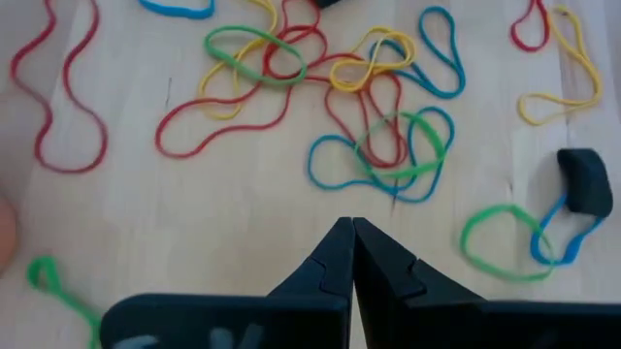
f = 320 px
Operator: What's the camera's distance to point 277,150? Give it in inches.
Robot: 8.6
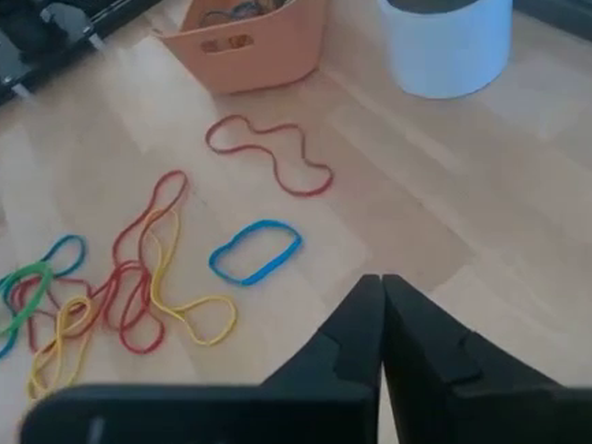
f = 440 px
Operator: What's the camera's distance to point 563,170? Give it in inches.
Robot: 11.0
